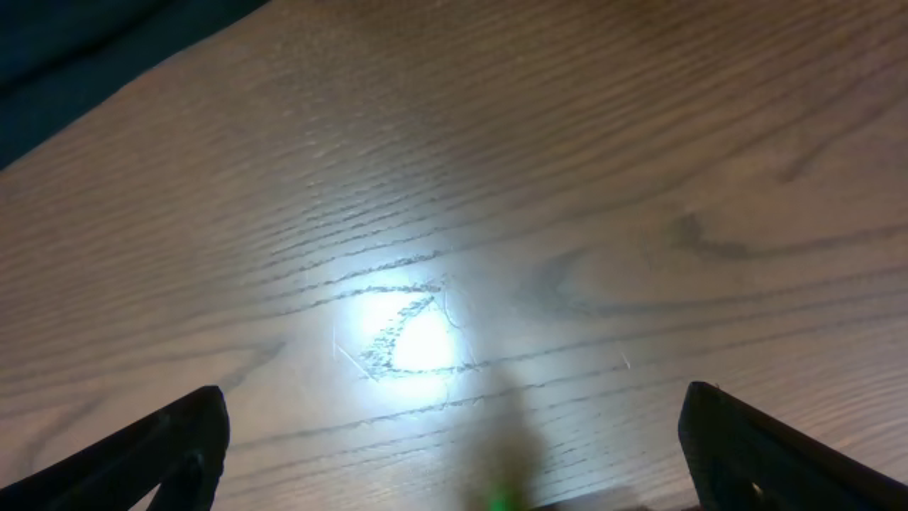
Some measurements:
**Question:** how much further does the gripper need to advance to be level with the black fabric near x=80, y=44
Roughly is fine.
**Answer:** ~135 mm

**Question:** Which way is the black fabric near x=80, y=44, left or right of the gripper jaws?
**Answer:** Left

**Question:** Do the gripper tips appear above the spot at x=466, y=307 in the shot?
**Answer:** No

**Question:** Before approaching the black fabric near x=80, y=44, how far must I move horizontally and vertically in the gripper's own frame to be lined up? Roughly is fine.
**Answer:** Left: 154 mm and up: 71 mm

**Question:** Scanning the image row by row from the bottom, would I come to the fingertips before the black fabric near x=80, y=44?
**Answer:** Yes

